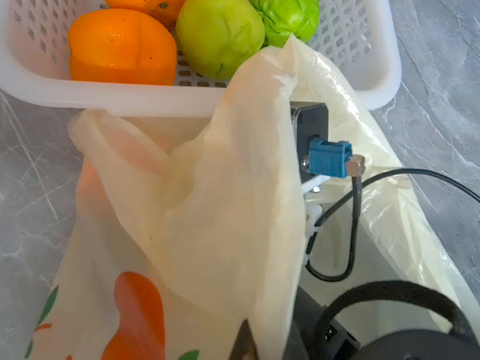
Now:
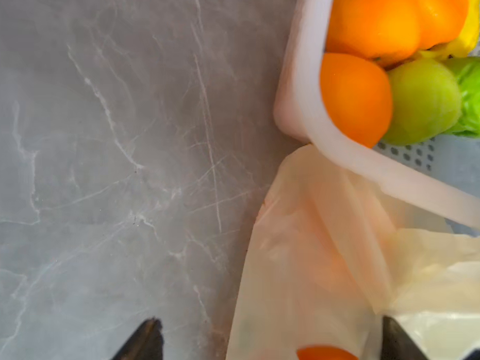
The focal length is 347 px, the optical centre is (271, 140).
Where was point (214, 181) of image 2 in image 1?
[37, 177]
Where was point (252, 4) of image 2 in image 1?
hidden
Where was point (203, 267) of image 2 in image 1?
[46, 256]
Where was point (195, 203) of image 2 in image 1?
[21, 203]
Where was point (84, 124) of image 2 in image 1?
out of view
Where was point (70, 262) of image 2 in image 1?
out of view
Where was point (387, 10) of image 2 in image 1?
out of view
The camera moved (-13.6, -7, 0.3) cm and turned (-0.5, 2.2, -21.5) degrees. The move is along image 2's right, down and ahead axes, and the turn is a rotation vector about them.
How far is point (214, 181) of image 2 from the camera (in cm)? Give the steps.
Match in image 1: (37, 177)
Lens distortion: small
Without the rotation = (37, 177) rotated by (0.5, -2.2, 21.5) degrees = (21, 82)
Shift in x = 21 − 214 = -193 px
Pixels from centre = 21 − 271 = -250 px
Depth = (focal length × move right − pixels from centre × move ahead) ÷ shift = (347 × (-13.6) − (-250) × 0.3) ÷ (-193) = (-4719.2 − (-75)) ÷ (-193) = -4644.2 ÷ (-193) = 24.1 cm
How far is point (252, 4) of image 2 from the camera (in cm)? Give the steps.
Match in image 1: hidden, so can't triangulate
Estimated depth ≈ 27.5 cm
